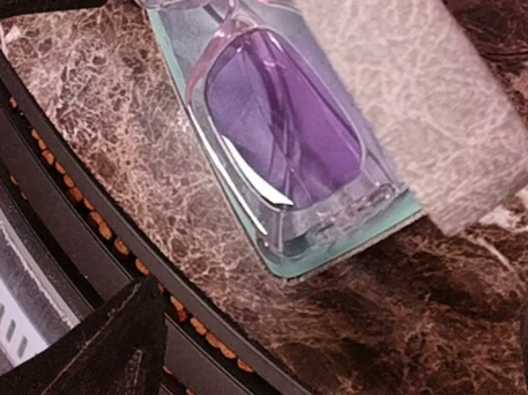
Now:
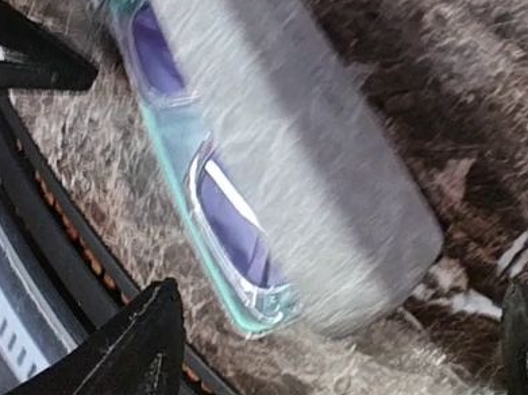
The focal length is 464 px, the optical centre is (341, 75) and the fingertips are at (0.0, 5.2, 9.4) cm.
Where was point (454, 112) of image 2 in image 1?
[526, 9]
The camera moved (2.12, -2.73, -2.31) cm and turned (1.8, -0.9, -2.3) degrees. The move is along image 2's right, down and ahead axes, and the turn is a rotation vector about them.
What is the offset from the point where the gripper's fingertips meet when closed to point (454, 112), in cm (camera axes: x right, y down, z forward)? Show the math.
Match in image 1: (526, 9)
Lens distortion: too large to triangulate
Depth ≈ 16.0 cm
Right of the camera = (x - centre x) × depth / focal length = (454 - 341) × 16.0 / 464 = 3.9 cm
Down from the camera = (y - centre y) × depth / focal length = (112 - 75) × 16.0 / 464 = 1.3 cm
From the fingertips = (right, down, depth) - fingertips = (3.9, 1.3, 16.0) - (0.0, 5.2, 9.4) = (3.9, -3.9, 6.6) cm
Would closing now pinch that exact spot? no
